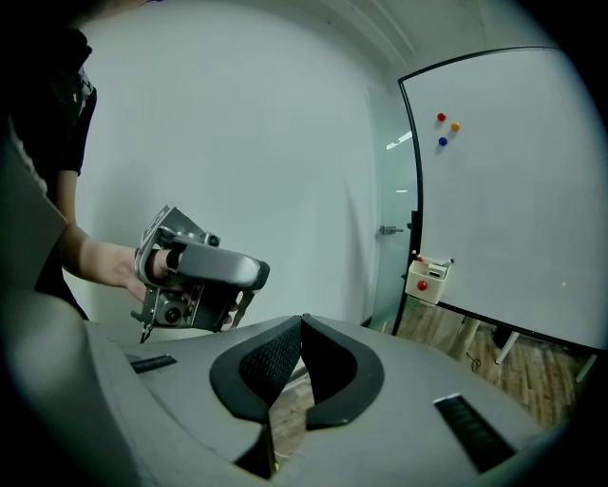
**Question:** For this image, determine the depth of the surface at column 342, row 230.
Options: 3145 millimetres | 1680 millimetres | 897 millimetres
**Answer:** 897 millimetres

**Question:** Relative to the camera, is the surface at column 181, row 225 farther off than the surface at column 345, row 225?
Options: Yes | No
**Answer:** No

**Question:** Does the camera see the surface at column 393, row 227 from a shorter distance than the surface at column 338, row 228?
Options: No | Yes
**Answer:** No

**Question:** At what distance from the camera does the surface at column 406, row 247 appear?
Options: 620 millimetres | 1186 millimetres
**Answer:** 1186 millimetres

